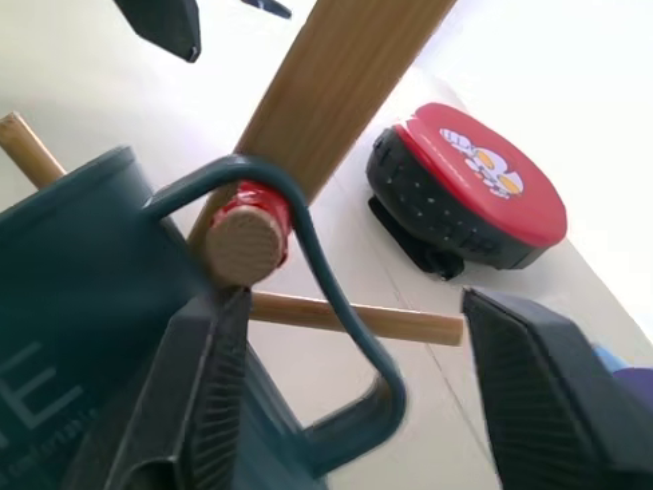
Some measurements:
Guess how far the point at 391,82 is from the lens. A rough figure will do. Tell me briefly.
Looks like 109 mm.
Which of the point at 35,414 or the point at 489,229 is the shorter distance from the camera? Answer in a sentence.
The point at 35,414 is nearer.
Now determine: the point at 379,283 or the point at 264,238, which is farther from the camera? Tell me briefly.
Farther: the point at 379,283
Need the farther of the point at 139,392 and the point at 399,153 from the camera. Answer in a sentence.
The point at 399,153, it's more distant.
